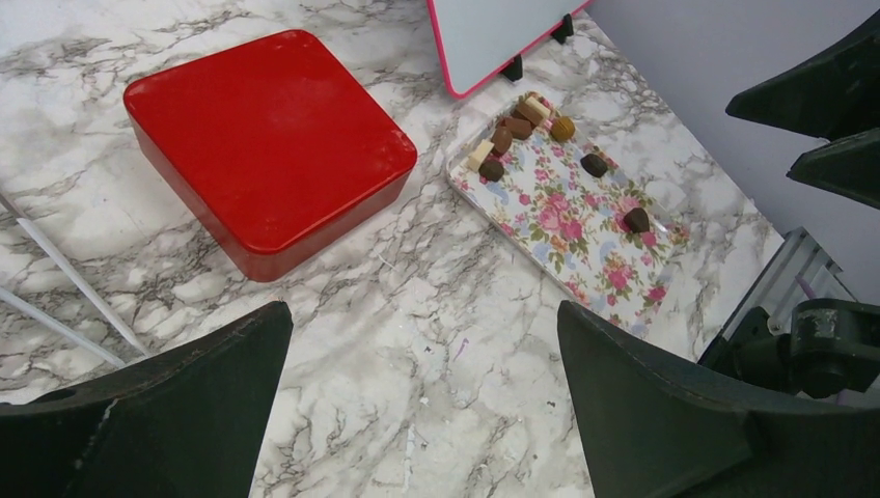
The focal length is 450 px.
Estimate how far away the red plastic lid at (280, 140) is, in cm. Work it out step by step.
Real size: about 18.1 cm
Edge pixels: (209, 56), (342, 213)
Size in pixels = sqrt((342 - 209)^2 + (213 - 56)^2) = 206 px
Depth = focal length * real size / size in pixels = 450 * 18.1 / 206 = 39.5 cm
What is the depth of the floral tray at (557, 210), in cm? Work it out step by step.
Real size: about 29.8 cm
Edge pixels: (484, 129), (665, 294)
Size in pixels = sqrt((665 - 484)^2 + (294 - 129)^2) = 245 px
Depth = focal length * real size / size in pixels = 450 * 29.8 / 245 = 54.7 cm
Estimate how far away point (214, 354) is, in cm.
9.9
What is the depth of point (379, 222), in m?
0.456
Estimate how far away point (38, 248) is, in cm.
34.2
